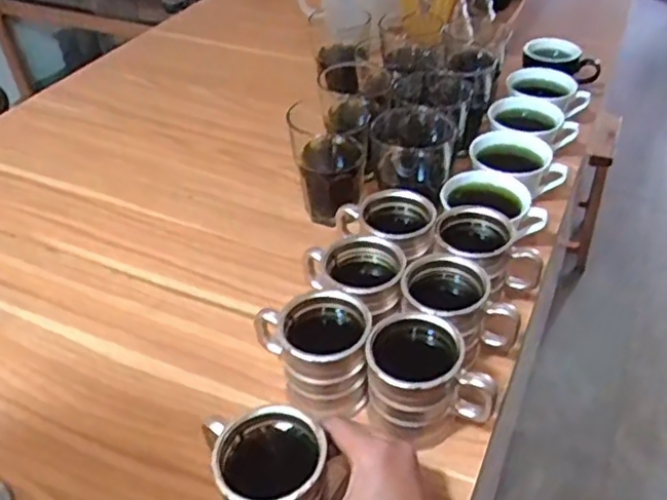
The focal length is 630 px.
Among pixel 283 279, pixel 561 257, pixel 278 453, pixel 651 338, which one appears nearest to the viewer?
pixel 278 453

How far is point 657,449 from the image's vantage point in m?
1.605

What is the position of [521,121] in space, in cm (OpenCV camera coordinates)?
(25.2, -17.2, 83.2)

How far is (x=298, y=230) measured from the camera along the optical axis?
73.6cm

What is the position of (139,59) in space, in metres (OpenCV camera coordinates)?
(-0.324, -0.320, 1.076)

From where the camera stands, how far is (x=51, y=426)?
1.799 feet

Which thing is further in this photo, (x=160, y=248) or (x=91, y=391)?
(x=160, y=248)

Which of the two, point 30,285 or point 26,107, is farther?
point 26,107

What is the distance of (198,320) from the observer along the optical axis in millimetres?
633

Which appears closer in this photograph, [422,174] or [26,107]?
[422,174]

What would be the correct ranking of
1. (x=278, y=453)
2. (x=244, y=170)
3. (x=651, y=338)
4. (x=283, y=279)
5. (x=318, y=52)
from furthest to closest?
1. (x=651, y=338)
2. (x=318, y=52)
3. (x=244, y=170)
4. (x=283, y=279)
5. (x=278, y=453)

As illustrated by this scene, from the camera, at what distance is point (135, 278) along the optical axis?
26.92 inches

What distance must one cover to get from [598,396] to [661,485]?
0.302 meters

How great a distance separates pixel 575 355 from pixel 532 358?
0.121m

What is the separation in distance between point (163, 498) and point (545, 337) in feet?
4.927

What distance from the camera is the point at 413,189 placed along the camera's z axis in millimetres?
643

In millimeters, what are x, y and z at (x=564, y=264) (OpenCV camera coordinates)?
(805, 50, 2157)

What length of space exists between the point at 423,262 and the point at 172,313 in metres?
0.261

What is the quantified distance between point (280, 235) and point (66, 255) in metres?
0.234

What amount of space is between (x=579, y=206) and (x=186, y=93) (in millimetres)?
1601

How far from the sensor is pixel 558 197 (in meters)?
0.769

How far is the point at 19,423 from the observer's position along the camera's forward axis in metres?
0.554

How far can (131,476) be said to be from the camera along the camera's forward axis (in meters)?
0.510
